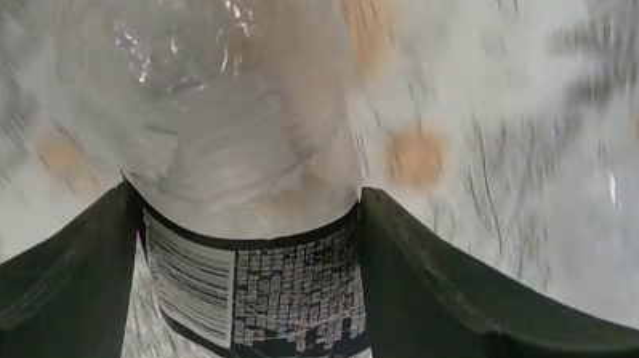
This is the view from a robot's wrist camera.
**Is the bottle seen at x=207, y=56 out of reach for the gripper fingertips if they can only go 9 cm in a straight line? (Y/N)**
N

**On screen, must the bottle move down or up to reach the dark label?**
down

